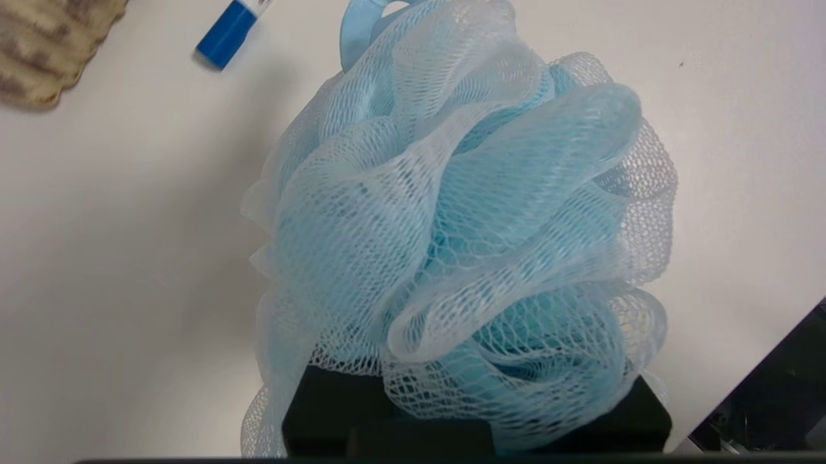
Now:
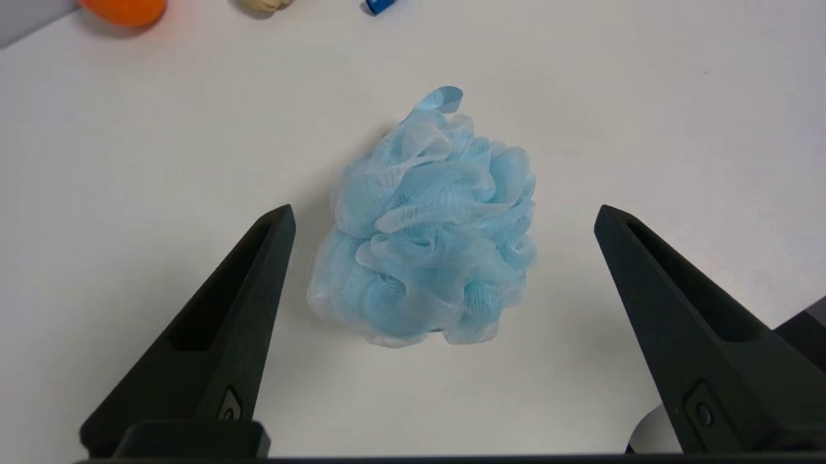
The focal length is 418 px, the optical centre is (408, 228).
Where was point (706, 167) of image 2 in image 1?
[683, 190]
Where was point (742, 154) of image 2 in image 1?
[720, 164]
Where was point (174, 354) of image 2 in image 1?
on the gripper
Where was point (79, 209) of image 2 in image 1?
out of view
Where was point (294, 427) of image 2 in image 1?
out of view
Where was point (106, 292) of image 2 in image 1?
out of view
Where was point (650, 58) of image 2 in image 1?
[605, 55]
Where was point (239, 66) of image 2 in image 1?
[58, 184]
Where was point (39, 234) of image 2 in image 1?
out of view
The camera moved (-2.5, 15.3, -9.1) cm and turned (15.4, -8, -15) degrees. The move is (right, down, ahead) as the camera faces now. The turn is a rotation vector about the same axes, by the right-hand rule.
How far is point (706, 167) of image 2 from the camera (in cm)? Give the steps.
Match in image 1: (683, 190)
Lens distortion: small
With the camera's turn undone = (683, 190) rotated by (-15.4, 8, 15) degrees = (773, 397)
Disparity in y = 397 - 167 = 230 px
Pixels from centre = 397 - 228 = 169 px
Depth = (focal length × move down - pixels from centre × move ahead) / disparity = (418 × 15.3 - 169 × (-9.1)) / 230 = (6395.4 - (-1537.9)) / 230 = 7933.3 / 230 = 34.5 cm
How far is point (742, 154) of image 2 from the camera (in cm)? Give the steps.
Match in image 1: (720, 164)
Lens distortion: small
With the camera's turn undone = (720, 164) rotated by (-15.4, 8, 15) degrees = (822, 380)
Disparity in y = 380 - 154 = 226 px
Pixels from centre = 380 - 228 = 152 px
Depth = (focal length × move down - pixels from centre × move ahead) / disparity = (418 × 15.3 - 152 × (-9.1)) / 226 = (6395.4 - (-1383.2)) / 226 = 7778.6 / 226 = 34.4 cm
